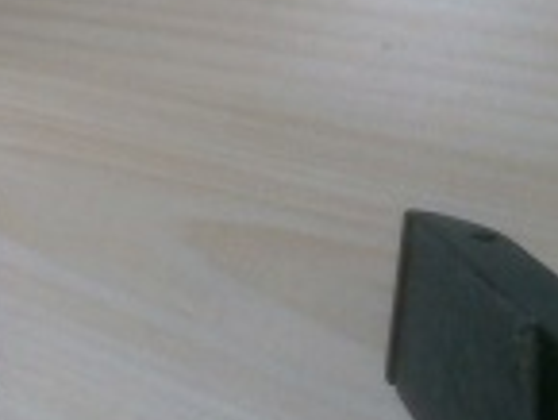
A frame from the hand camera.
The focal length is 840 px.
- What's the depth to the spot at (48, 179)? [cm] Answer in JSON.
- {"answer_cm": 20.2}
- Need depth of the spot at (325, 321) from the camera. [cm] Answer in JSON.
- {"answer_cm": 17.7}
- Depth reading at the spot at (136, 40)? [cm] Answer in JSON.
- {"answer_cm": 22.5}
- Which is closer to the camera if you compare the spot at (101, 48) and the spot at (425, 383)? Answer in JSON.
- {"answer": "spot at (425, 383)"}
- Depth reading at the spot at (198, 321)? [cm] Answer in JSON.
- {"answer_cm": 17.9}
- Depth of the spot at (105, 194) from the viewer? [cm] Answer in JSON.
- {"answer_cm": 19.9}
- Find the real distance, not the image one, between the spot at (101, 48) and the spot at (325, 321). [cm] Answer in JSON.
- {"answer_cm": 10.0}
